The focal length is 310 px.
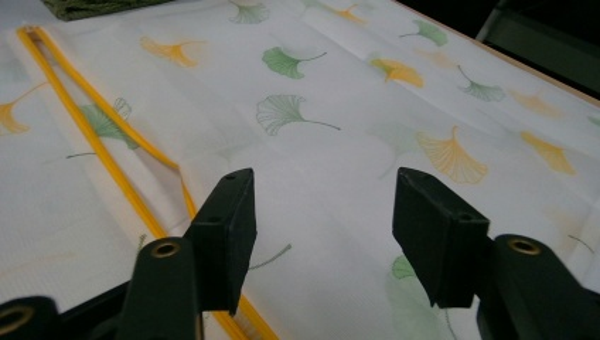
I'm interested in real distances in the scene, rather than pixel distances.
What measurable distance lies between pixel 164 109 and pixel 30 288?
0.425 feet

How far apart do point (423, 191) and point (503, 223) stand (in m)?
0.17

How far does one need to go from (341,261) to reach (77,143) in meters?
0.18

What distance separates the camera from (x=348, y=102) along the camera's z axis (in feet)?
0.89

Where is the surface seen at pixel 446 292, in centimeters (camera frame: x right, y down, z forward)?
(3.5, 3.0, 7.3)

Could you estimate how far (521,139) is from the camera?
28.4 centimetres

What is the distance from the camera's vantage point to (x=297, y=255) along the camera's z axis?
0.17 m

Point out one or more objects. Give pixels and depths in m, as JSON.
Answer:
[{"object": "zipper", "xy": [106, 163], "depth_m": 0.184}, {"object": "bag", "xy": [340, 142], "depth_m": 0.235}]

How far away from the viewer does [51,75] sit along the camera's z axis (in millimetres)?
222

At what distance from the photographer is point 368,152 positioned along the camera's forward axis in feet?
0.77

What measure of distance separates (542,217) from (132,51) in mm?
349

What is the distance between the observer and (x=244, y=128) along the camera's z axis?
8.85 inches

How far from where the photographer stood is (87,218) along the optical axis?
0.16 meters

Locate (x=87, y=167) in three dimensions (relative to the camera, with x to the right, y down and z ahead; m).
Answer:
(-0.126, -0.001, 0.182)

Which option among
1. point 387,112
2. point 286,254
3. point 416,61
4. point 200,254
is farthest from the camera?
point 416,61

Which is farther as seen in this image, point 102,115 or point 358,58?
point 358,58

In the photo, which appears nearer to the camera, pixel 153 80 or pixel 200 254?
pixel 200 254

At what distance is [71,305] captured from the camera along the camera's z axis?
136 mm
